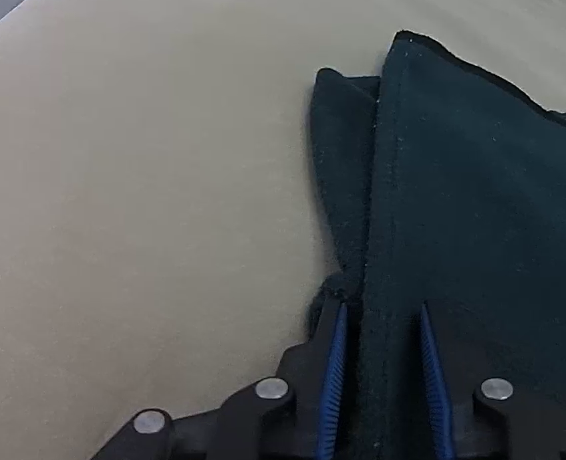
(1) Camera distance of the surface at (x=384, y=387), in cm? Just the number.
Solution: 11.0
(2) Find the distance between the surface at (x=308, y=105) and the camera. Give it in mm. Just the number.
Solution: 205
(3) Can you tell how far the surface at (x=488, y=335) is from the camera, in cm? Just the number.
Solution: 12.4
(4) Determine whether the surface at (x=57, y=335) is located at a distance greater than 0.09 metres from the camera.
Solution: yes
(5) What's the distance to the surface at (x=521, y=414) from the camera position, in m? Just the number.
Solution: 0.063
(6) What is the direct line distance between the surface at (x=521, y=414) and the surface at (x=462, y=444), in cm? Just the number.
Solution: 1.3
